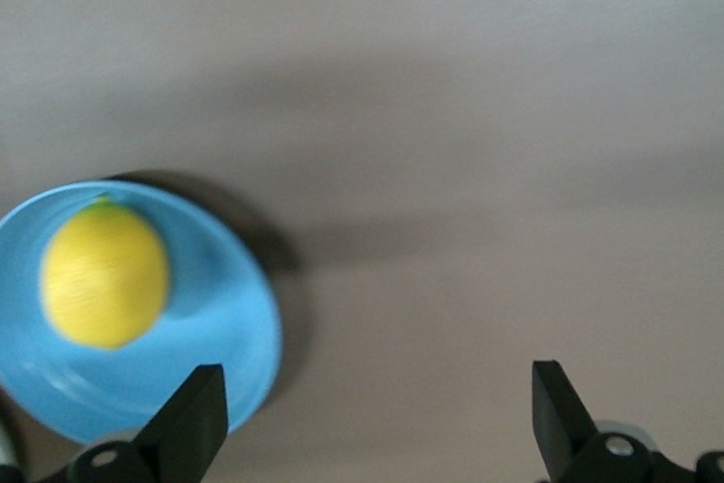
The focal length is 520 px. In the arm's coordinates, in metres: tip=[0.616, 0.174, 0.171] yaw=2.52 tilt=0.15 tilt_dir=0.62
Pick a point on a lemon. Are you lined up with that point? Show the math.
Lemon: at (105, 265)
Spot straight below the gripper: (408, 203)
Gap right in the picture ~ -0.171 m
Gap up in the picture ~ -0.021 m
Picture right, in the arm's axes = (cos(yaw), sin(yaw)) = (cos(2.52), sin(2.52)) = (-0.813, 0.582)
Picture up, in the arm's axes = (-sin(yaw), cos(yaw)) = (-0.582, -0.813)
Move = gap right * picture right + gap up * picture up = -0.171 * (-0.813, 0.582) + (-0.021) * (-0.582, -0.813) = (0.151, -0.082) m
New position = tip + move = (0.616, 0.174) + (0.151, -0.082) = (0.767, 0.092) m
Length of the move = sqrt(0.151**2 + (-0.082)**2) = 0.172 m
Lined up (within 0.02 m)? 0.172 >= 0.02, so no
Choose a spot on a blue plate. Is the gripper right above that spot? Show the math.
Blue plate: at (90, 393)
Spot straight below the gripper: (408, 203)
Gap right in the picture ~ -0.229 m
Gap up in the picture ~ -0.141 m
Picture right, in the arm's axes = (cos(yaw), sin(yaw)) = (cos(2.52), sin(2.52)) = (-0.813, 0.582)
Picture up, in the arm's axes = (-sin(yaw), cos(yaw)) = (-0.582, -0.813)
Move = gap right * picture right + gap up * picture up = -0.229 * (-0.813, 0.582) + (-0.141) * (-0.582, -0.813) = (0.268, -0.019) m
New position = tip + move = (0.616, 0.174) + (0.268, -0.019) = (0.884, 0.155) m
Length of the move = sqrt(0.268**2 + (-0.019)**2) = 0.269 m
Lined up (within 0.02 m)? 0.269 >= 0.02, so no
